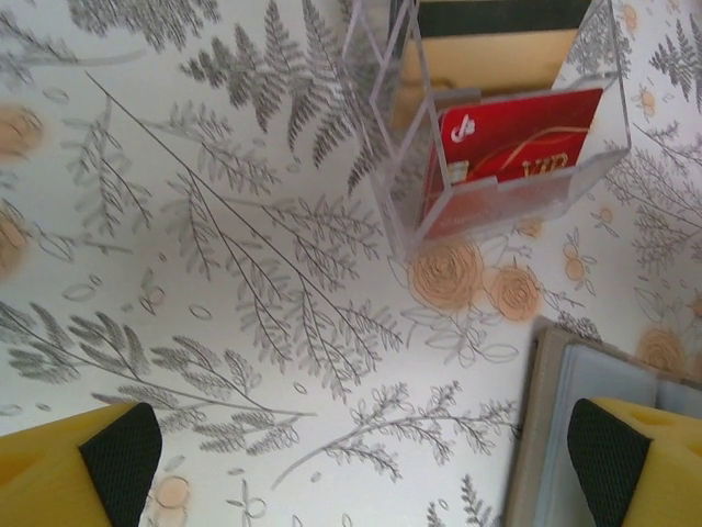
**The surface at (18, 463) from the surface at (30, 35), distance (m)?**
About 0.151 metres

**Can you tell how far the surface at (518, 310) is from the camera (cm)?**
About 20.8 centimetres

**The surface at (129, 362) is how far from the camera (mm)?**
About 146 millimetres

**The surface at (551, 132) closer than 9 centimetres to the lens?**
Nope

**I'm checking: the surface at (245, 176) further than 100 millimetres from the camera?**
Yep

